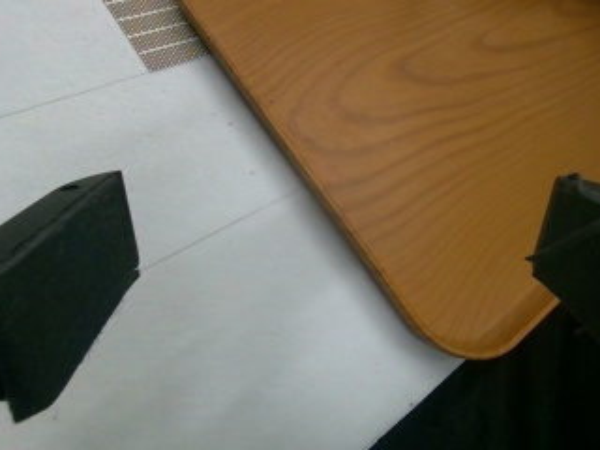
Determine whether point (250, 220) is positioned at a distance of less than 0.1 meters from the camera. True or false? false
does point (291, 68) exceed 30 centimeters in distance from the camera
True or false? false
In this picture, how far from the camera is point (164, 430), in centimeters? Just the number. 14.2
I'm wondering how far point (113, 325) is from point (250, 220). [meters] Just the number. 0.069
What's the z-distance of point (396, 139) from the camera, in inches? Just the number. 8.6
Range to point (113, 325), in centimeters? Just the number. 15.2
